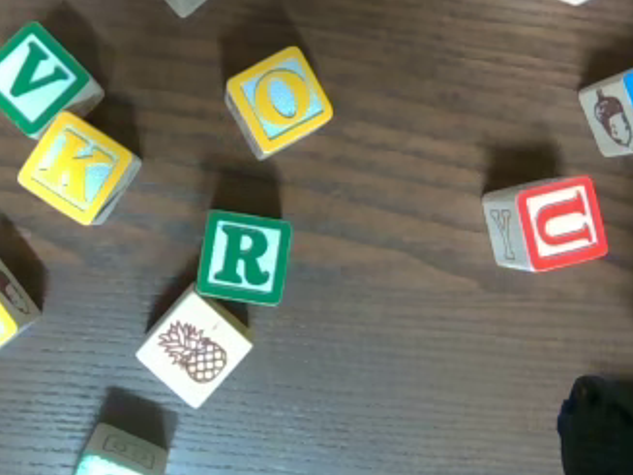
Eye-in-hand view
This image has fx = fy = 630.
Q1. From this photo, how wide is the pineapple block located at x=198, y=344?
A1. Best guess: 30 mm.

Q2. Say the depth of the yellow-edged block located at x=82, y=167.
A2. 218 mm.

